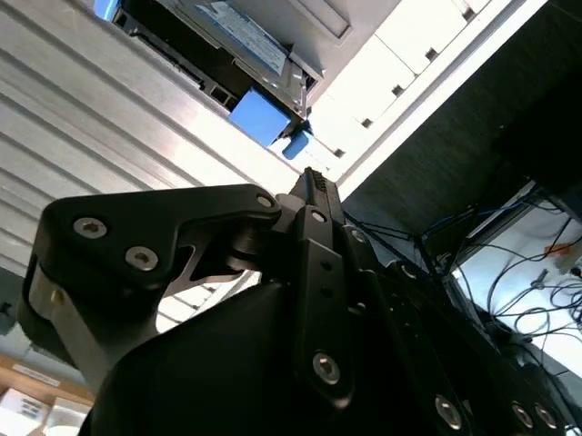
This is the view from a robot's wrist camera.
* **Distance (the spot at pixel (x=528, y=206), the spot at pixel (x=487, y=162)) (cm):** 19.0
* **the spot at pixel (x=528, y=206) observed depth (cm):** 113.7
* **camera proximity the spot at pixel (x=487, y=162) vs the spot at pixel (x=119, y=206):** spot at pixel (x=119, y=206)
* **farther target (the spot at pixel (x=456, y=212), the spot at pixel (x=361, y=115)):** spot at pixel (x=456, y=212)
